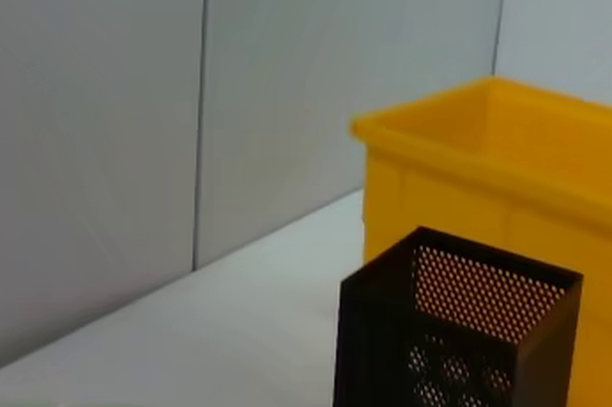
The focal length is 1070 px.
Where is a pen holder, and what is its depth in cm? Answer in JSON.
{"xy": [446, 384], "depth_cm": 39.6}
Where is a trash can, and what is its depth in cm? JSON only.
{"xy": [598, 252], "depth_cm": 48.8}
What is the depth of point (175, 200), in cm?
63.9
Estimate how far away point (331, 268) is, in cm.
67.8
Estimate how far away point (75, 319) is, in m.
0.593
